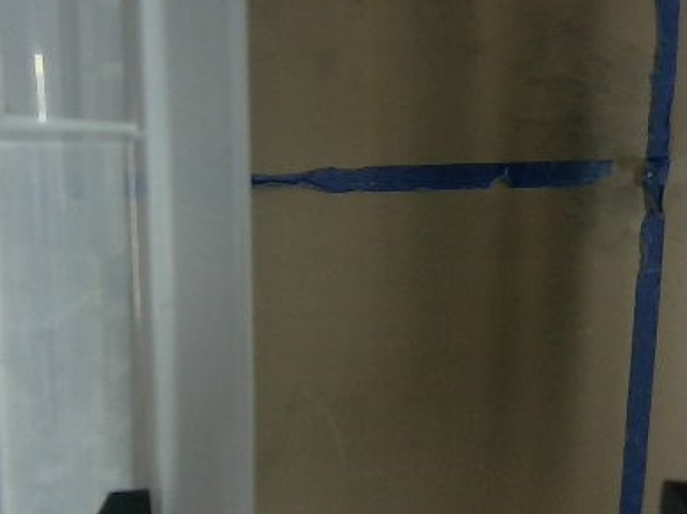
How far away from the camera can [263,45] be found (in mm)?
293

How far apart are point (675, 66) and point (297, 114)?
5.61 inches

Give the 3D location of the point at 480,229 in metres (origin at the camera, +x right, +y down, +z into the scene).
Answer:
(0.053, -0.011, 0.316)

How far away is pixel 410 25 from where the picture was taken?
0.294 meters

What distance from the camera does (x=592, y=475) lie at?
13.65 inches

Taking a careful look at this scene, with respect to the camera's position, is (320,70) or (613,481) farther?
(613,481)

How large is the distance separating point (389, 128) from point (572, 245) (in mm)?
85

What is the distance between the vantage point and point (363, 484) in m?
0.343

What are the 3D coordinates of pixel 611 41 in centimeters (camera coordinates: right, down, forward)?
(9.9, -8.0, 29.8)

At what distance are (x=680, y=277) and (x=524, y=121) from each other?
3.56 inches

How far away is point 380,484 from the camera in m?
0.343

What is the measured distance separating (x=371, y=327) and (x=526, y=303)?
2.42 inches

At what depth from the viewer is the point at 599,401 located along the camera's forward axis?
33.8cm

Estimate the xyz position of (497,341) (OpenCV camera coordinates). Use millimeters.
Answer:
(61, 33, 328)

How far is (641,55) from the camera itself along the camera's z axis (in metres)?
0.300

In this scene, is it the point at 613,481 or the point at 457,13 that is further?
the point at 613,481

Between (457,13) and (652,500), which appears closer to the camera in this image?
(457,13)

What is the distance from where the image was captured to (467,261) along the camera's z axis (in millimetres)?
319

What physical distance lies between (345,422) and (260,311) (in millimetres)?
58

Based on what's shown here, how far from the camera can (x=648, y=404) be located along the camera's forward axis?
0.339 m

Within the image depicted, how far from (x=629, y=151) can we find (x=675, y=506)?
195mm
